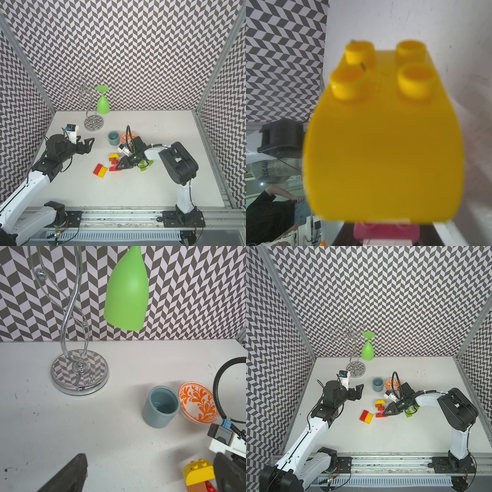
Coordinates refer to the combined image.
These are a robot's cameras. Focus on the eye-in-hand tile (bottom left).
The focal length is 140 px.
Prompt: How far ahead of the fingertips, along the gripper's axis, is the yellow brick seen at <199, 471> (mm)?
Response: 90 mm forward.

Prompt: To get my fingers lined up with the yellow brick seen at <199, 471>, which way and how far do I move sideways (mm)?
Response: Should be 101 mm to the right.

